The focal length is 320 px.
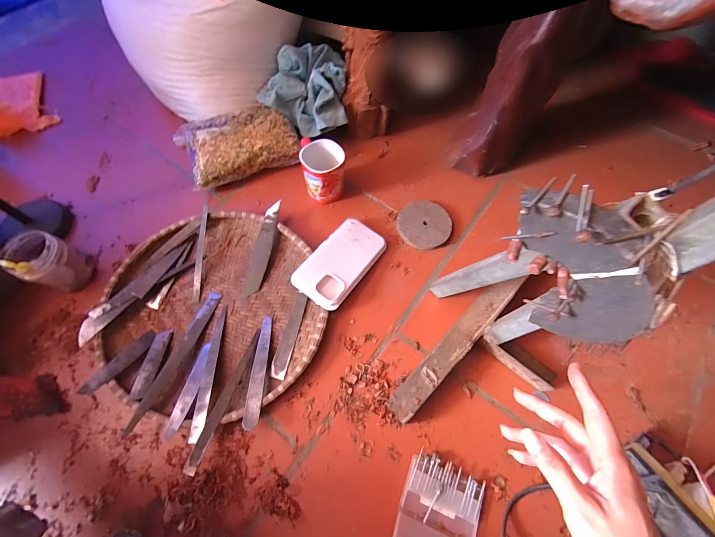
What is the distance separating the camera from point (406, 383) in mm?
427

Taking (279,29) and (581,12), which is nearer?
(581,12)

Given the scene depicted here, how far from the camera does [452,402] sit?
1.503 feet

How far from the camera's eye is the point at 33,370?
1.581ft

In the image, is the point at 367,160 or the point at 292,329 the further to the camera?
the point at 367,160

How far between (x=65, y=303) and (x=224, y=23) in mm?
547

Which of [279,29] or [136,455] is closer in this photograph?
[136,455]

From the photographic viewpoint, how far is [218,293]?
528 millimetres

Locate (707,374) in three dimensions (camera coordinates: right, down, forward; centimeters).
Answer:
(51.8, 15.7, 46.6)

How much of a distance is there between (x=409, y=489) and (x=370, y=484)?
2.03 inches

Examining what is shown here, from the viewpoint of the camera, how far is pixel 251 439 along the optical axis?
0.435m

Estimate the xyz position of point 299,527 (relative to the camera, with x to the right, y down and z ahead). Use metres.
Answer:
(-0.073, 0.324, 0.395)

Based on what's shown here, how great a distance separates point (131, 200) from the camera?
617 mm

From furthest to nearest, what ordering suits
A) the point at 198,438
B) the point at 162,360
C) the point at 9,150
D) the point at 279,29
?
the point at 9,150
the point at 279,29
the point at 162,360
the point at 198,438

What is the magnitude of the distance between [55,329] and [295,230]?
40.9 cm

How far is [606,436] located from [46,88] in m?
1.224

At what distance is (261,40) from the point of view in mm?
598

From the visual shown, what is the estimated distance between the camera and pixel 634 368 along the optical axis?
1.567 feet

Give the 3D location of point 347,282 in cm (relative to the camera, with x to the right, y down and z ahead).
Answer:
(-1.6, 2.2, 51.1)

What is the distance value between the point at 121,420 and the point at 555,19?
0.806 m

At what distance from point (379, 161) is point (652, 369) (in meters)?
0.580

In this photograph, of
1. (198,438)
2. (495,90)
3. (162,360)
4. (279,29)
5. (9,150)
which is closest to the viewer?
(198,438)

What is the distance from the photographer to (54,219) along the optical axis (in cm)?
57.8
